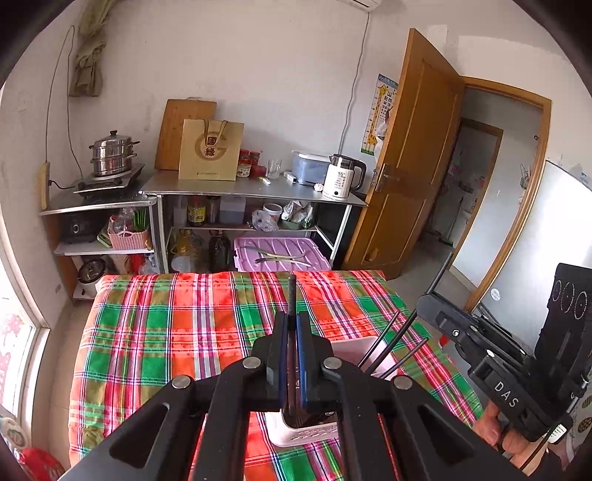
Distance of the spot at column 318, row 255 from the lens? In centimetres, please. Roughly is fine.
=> 142 cm, roughly.
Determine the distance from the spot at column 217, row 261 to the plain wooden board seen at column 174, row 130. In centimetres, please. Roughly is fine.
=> Estimated: 91 cm.
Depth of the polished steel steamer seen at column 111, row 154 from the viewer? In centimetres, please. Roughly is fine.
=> Maybe 75 cm.
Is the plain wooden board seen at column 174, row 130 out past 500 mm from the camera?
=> Yes.
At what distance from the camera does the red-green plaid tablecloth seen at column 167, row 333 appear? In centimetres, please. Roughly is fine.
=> Around 35 cm.
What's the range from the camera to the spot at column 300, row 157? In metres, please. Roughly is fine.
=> Roughly 1.23 m.
